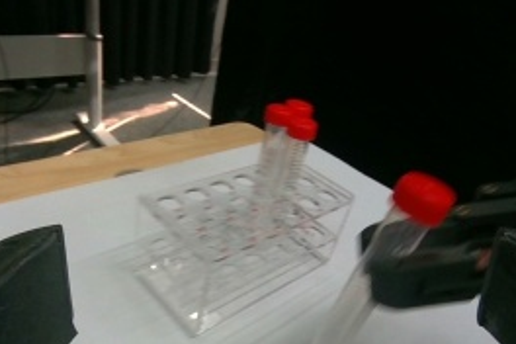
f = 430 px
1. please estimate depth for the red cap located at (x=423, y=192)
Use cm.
15.4 cm or so.
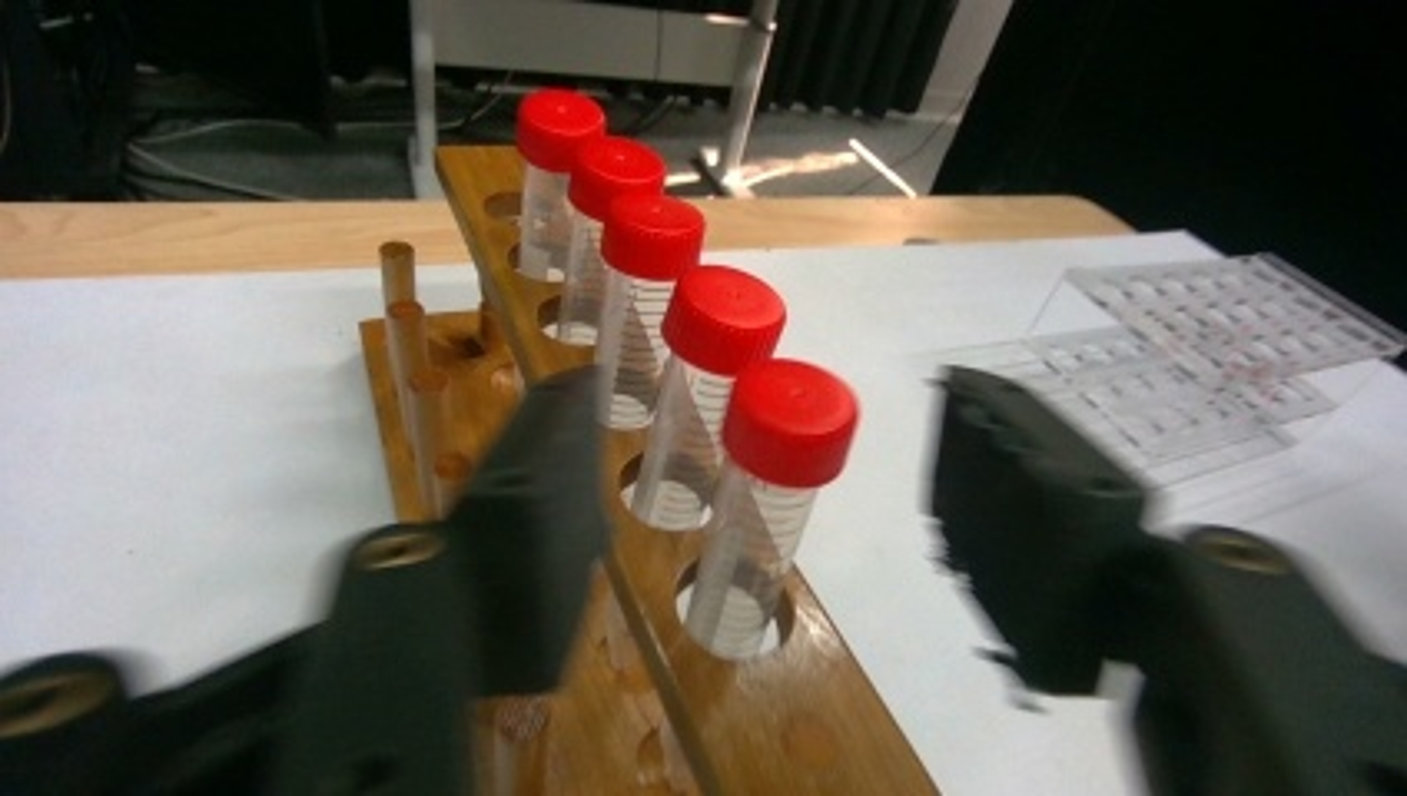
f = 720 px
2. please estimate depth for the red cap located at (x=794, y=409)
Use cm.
10.8 cm or so.
